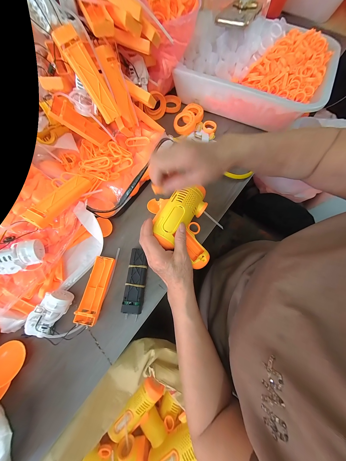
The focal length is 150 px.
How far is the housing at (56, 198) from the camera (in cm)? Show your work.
Edge pixels: (29, 222), (89, 180)
True size ~ 12.2 cm
Apparent size = sqrt((89 - 29)**2 + (222 - 180)**2) = 73 px
Distance from the camera = focal length * true size / apparent size = 150 * 12.2 / 73 = 25.1 cm
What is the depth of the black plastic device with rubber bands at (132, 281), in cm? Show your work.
Edge pixels: (141, 248), (131, 314)
True size ~ 12.0 cm
Apparent size = sqrt((141 - 131)**2 + (314 - 248)**2) = 67 px
Distance from the camera = focal length * true size / apparent size = 150 * 12.0 / 67 = 26.9 cm
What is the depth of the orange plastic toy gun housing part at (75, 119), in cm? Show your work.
Edge pixels: (52, 102), (107, 142)
True size ~ 13.6 cm
Apparent size = sqrt((107 - 52)**2 + (142 - 102)**2) = 68 px
Distance from the camera = focal length * true size / apparent size = 150 * 13.6 / 68 = 30.0 cm
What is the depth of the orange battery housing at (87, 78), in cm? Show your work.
Edge pixels: (59, 26), (115, 120)
True size ~ 17.4 cm
Apparent size = sqrt((115 - 59)**2 + (120 - 26)**2) = 109 px
Distance from the camera = focal length * true size / apparent size = 150 * 17.4 / 109 = 23.9 cm
